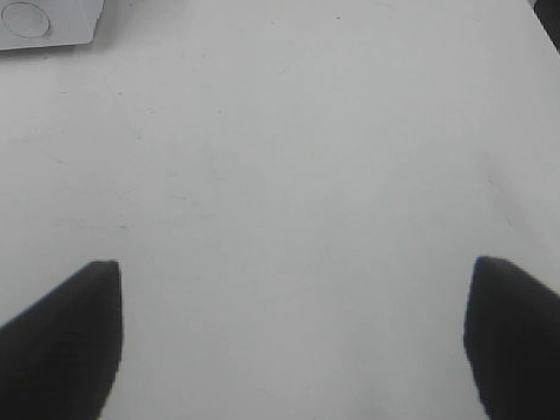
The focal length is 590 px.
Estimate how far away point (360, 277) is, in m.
0.373
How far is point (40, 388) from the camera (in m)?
0.083
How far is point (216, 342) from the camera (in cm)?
34.8
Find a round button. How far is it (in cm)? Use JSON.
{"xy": [24, 18], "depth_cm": 47.6}
